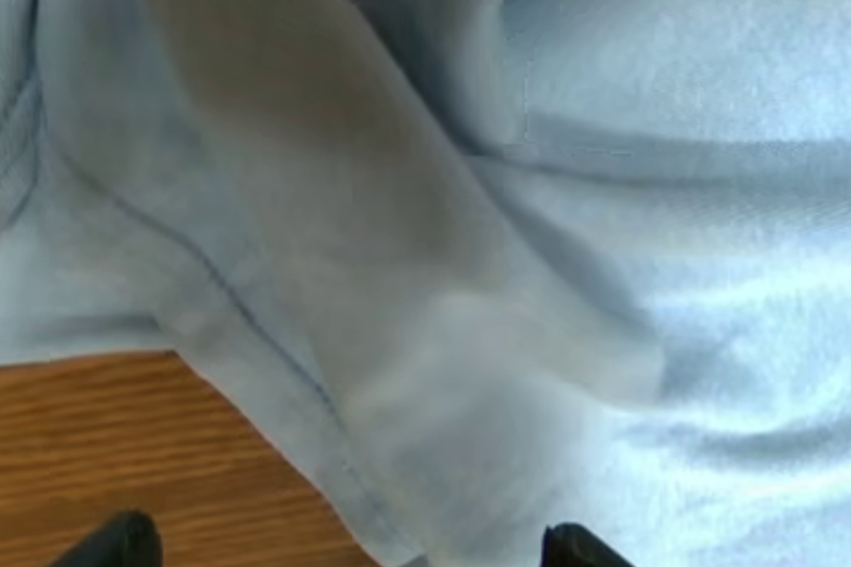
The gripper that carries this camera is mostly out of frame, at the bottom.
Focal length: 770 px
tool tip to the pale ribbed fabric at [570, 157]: 8 centimetres.
